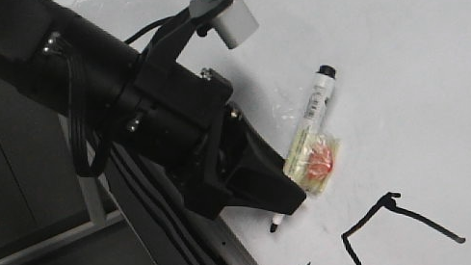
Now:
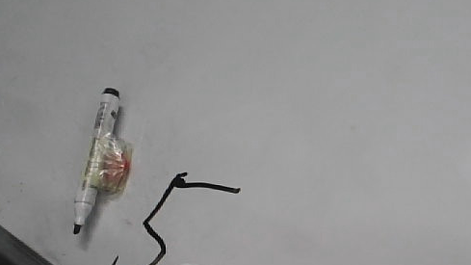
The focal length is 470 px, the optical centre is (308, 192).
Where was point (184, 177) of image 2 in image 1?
[396, 199]
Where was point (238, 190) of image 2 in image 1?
[462, 240]
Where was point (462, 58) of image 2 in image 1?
out of view
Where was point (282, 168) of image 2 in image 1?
out of view
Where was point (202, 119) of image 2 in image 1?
[432, 134]
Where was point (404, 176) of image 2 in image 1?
out of view
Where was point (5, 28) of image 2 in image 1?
out of view
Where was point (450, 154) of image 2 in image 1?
out of view
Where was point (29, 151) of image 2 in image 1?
hidden
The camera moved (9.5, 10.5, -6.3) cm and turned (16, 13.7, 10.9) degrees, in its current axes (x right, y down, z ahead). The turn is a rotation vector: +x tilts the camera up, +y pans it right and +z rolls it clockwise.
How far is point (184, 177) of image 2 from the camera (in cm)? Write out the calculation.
Same point in image 1: (396, 199)
Lens distortion: small
With the camera's turn undone = (396, 199) rotated by (-16, -13.7, -10.9) degrees = (296, 326)
Parallax in y = 326 − 177 = 149 px
Pixels from centre = 326 − 192 = 134 px
Depth = (focal length × move down − pixels from centre × move ahead) ÷ parallax = (470 × 10.5 − 134 × (-6.3)) ÷ 149 = (4935 − (-844.2)) ÷ 149 = 5779.2 ÷ 149 = 38.8 cm
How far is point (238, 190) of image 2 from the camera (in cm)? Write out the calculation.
Same point in image 1: (462, 240)
Lens distortion: small
With the camera's turn undone = (462, 240) rotated by (-16, -13.7, -10.9) degrees = (369, 353)
Parallax in y = 353 − 190 = 163 px
Pixels from centre = 353 − 192 = 161 px
Depth = (focal length × move down − pixels from centre × move ahead) ÷ parallax = (470 × 10.5 − 161 × (-6.3)) ÷ 163 = (4935 − (-1014.3)) ÷ 163 = 5949.3 ÷ 163 = 36.5 cm
